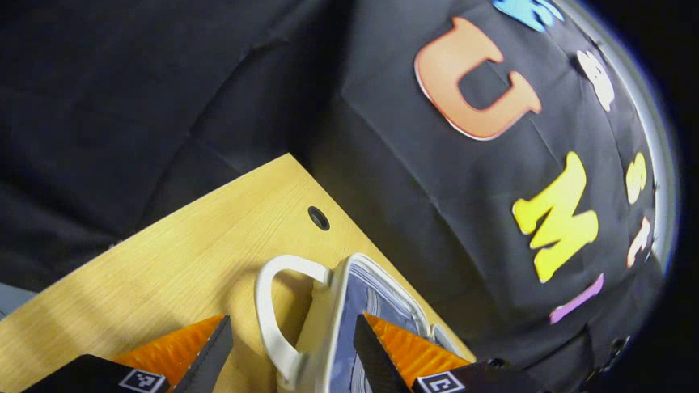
Question: how far is it the suitcase at column 315, row 370 to the worktop at column 150, row 281
In millimetres, please.
Answer: ~128 mm

Question: Order the worktop at column 150, row 281 and the point at column 285, row 300 by distance to the camera: which is closest?
Answer: The worktop at column 150, row 281 is closer to the camera.

Question: How far does the camera sit from the suitcase at column 315, row 370? In millimetres, please.
Answer: It's about 118 mm away.

Question: Compared with the point at column 200, row 226, is the point at column 101, row 268 closer to the camera? (yes/no)
Answer: yes

